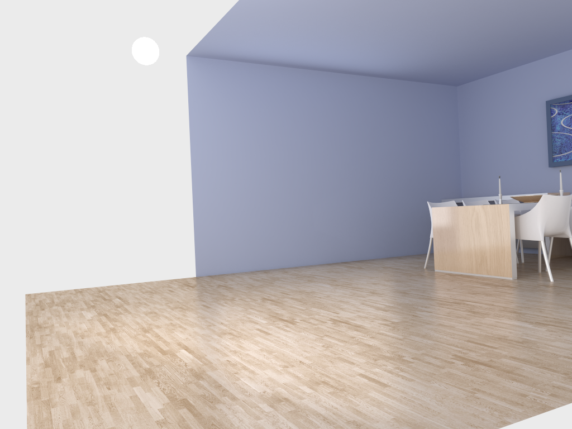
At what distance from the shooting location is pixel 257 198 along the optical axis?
21.1 feet

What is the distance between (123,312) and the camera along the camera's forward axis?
12.7ft

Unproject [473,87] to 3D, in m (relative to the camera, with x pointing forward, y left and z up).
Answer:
(7.86, -2.98, 2.01)

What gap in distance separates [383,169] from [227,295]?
381 centimetres

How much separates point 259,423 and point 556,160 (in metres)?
6.34

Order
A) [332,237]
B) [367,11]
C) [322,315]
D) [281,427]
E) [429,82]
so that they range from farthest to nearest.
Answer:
[429,82]
[332,237]
[367,11]
[322,315]
[281,427]

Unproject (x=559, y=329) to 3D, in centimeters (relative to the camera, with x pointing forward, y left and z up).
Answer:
(277, -153, -64)

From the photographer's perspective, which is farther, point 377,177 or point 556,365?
point 377,177

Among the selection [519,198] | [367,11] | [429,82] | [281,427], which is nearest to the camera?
[281,427]

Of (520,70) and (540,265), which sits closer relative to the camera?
(540,265)

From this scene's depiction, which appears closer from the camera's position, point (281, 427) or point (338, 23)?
point (281, 427)

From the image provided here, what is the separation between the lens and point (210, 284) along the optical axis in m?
5.28

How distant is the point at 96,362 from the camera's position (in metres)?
2.53

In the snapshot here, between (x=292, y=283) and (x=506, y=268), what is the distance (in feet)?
6.80

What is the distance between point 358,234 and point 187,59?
3334 mm

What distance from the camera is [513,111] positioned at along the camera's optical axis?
7.25 meters

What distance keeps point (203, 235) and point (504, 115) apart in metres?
4.80

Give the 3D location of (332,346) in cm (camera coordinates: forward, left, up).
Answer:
(264, -25, -70)

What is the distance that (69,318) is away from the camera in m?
3.73

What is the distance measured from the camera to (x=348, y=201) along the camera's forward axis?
280 inches

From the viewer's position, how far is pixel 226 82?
6.27 metres

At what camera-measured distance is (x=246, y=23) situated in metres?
5.11

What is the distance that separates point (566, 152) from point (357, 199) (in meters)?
2.80
